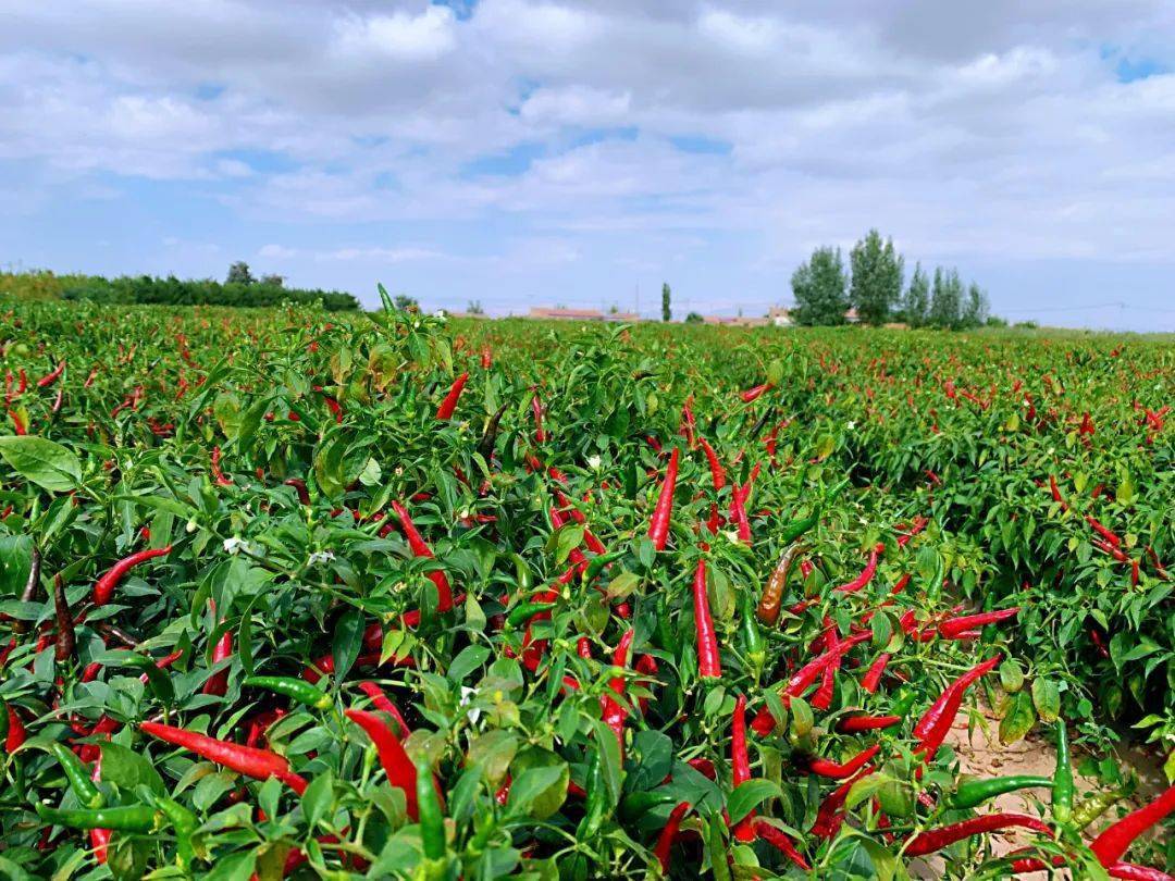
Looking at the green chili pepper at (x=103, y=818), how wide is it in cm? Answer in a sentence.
To grasp the green chili pepper at (x=103, y=818), the gripper must open about 1.3cm.

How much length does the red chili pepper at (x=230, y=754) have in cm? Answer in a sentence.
The longest side of the red chili pepper at (x=230, y=754) is approximately 12.1cm.

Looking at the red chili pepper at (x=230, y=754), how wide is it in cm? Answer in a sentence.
The true width of the red chili pepper at (x=230, y=754) is 1.7cm.

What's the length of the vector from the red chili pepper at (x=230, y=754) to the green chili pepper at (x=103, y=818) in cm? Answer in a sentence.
A string stretched from the red chili pepper at (x=230, y=754) to the green chili pepper at (x=103, y=818) would measure 8.9cm.

